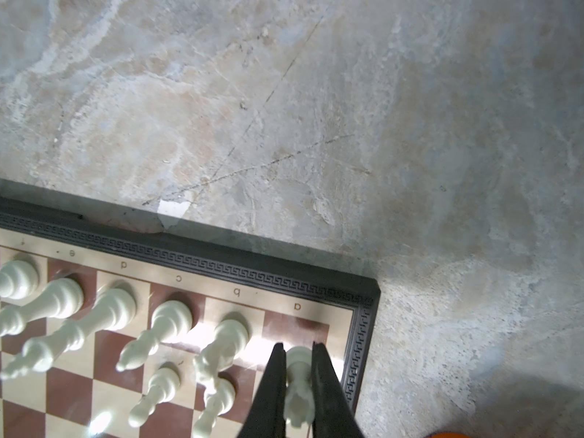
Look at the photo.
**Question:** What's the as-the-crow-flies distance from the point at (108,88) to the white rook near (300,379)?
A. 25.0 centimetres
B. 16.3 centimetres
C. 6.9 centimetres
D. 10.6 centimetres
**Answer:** B.

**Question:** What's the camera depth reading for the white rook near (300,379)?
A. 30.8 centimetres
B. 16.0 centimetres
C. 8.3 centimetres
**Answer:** C.

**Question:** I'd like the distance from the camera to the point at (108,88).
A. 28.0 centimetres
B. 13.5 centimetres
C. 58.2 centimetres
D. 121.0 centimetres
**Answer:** B.

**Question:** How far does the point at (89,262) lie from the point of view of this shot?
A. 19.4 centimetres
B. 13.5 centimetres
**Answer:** B.

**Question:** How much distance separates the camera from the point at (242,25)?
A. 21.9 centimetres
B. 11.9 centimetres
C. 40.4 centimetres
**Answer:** B.

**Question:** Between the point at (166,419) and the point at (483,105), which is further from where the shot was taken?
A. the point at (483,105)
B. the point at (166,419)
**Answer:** B.

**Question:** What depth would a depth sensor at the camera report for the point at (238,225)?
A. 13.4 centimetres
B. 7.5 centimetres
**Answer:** A.

